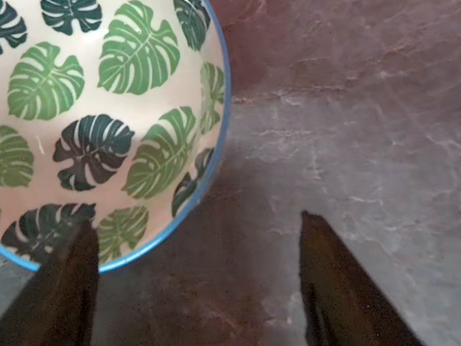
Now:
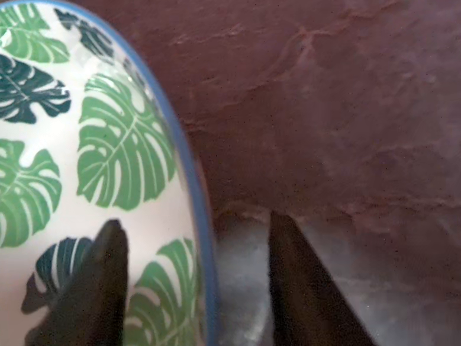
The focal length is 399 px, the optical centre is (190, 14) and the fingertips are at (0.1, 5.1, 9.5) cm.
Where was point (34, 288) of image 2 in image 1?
[60, 147]
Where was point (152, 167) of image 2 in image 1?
[159, 67]
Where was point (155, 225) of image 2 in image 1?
[159, 102]
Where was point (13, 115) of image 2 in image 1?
[59, 26]
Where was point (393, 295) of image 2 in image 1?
[298, 137]
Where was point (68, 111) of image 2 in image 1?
[97, 29]
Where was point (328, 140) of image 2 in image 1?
[270, 55]
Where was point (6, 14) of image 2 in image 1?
out of view
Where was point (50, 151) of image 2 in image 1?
[77, 57]
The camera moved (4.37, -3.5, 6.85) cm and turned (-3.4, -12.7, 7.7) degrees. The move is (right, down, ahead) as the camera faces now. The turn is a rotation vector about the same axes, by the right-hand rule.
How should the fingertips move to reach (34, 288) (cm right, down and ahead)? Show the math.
Match in image 1: (60, 147)
Lens distortion: small
Corrected for the turn = (60, 147) rotated by (3.4, 12.7, -7.7) degrees = (170, 126)
Disparity in y = 126 − 288 = -162 px
Pixels from centre = 126 − 14 = 112 px
Depth = (focal length × move down − pixels from centre × move ahead) / disparity = (399 × (-3.5) − 112 × 6.85) / (-162) = (-1396.5 − 767.2) / (-162) = -2163.7 / (-162) = 13.4 cm
Right of the camera ≈ -5.3 cm
Down from the camera ≈ 8.6 cm
From the fingertips = (right, down, depth) − fingertips = (-5.3, 8.6, 13.4) − (0.1, 5.1, 9.5) = (-5.4, 3.5, 3.9) cm
Would closing now pinch that exact spot? no
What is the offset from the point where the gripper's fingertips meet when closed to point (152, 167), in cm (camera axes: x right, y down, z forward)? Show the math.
Match in image 1: (159, 67)
Lens distortion: small
Corrected for the turn = (159, 67) rotated by (3.4, 12.7, -7.7) degrees = (253, 41)
Disparity in y = 41 − 167 = -126 px
Pixels from centre = 41 − 14 = 27 px
Depth = (focal length × move down − pixels from centre × move ahead) / disparity = (399 × (-3.5) − 27 × 6.85) / (-126) = (-1396.5 − 184.95) / (-126) = -1581.45 / (-126) = 12.6 cm
Right of the camera ≈ -1.2 cm
Down from the camera ≈ 4.5 cm
From the fingertips = (right, down, depth) − fingertips = (-1.2, 4.5, 12.6) − (0.1, 5.1, 9.5) = (-1.3, -0.6, 3.1) cm
Would closing now pinch that exact spot? no
